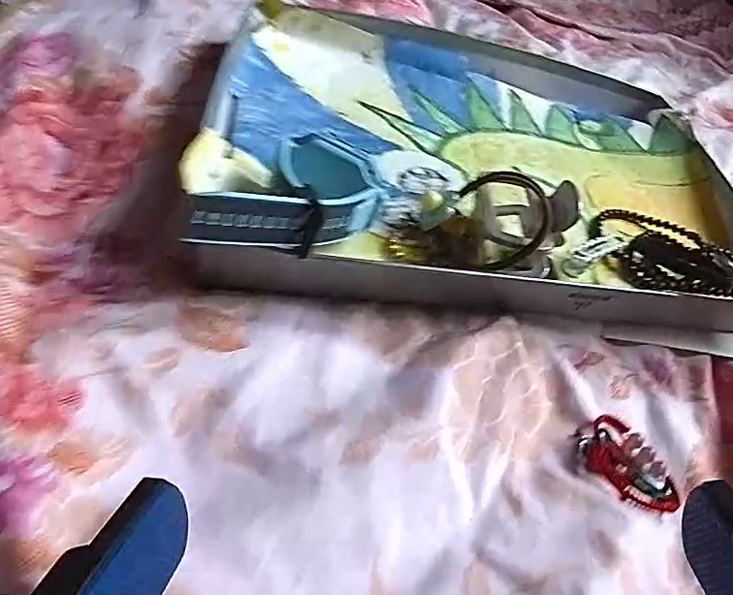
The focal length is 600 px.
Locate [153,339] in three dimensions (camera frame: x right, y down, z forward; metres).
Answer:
(-0.083, 0.016, 0.223)

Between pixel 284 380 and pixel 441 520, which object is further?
pixel 284 380

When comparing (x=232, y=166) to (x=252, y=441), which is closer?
(x=252, y=441)

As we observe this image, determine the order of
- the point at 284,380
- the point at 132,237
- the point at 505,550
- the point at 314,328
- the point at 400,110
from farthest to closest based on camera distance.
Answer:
the point at 400,110 > the point at 132,237 > the point at 314,328 > the point at 284,380 > the point at 505,550

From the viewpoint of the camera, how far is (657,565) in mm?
193

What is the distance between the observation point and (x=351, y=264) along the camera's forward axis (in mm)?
247

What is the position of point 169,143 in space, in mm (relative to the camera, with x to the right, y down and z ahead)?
(-117, -90, 331)

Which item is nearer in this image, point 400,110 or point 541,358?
point 541,358

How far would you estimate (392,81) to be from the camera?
41.2 centimetres

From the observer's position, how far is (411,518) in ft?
0.643

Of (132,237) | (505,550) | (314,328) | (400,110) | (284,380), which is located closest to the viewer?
(505,550)

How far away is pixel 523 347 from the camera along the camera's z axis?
0.855ft

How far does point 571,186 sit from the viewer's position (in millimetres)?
284

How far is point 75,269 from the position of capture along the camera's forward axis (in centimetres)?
26.0

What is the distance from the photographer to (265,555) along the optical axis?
173mm

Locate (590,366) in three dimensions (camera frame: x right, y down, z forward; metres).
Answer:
(0.110, 0.034, 0.279)

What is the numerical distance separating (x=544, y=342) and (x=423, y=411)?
0.086m

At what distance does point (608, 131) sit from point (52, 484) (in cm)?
43.9

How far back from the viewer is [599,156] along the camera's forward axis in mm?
415

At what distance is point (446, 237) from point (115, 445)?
185 millimetres

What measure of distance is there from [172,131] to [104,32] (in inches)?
6.11

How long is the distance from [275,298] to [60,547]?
0.143 meters

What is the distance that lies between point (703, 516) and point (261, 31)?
1.317ft
